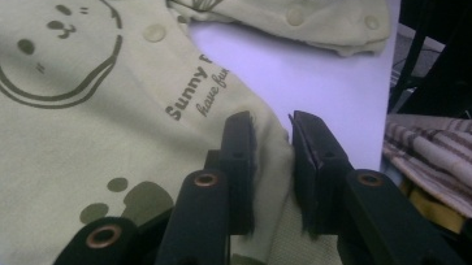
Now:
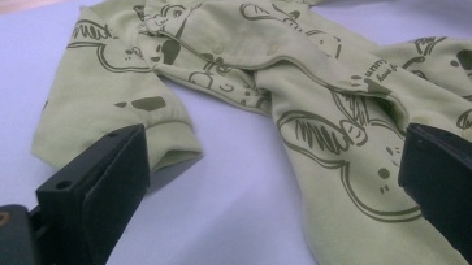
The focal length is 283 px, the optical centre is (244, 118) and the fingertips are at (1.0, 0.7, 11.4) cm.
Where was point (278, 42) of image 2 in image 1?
out of view
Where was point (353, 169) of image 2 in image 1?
out of view
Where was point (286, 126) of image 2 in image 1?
out of view
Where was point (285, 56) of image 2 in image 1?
out of view
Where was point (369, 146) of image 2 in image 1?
[10, 1]
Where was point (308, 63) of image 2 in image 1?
out of view
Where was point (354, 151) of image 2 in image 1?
out of view
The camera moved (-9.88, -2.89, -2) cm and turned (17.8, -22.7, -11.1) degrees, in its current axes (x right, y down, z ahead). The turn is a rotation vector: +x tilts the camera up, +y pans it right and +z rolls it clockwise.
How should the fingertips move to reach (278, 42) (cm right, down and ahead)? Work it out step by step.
Match in image 1: out of view, so can't triangulate
Estimated depth: about 18.8 cm
Right of the camera = (x - centre x) * depth / focal length = (278 - 244) * 18.8 / 283 = 2.3 cm
Down from the camera = (y - centre y) * depth / focal length = (42 - 118) * 18.8 / 283 = -5.0 cm
Offset = (right, down, depth) - fingertips = (2.3, -5.0, 18.8) - (1.0, 0.7, 11.4) = (1.3, -5.7, 7.4) cm
Is that point where the fingertips would close? no
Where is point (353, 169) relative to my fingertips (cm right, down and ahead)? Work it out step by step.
Match in image 1: out of view, so can't triangulate
Estimated depth: about 14.8 cm
Right of the camera = (x - centre x) * depth / focal length = (353 - 244) * 14.8 / 283 = 5.7 cm
Down from the camera = (y - centre y) * depth / focal length = (169 - 118) * 14.8 / 283 = 2.7 cm
Offset = (right, down, depth) - fingertips = (5.7, 2.7, 14.8) - (1.0, 0.7, 11.4) = (4.7, 2.0, 3.4) cm
Is that point where the fingertips would close? no
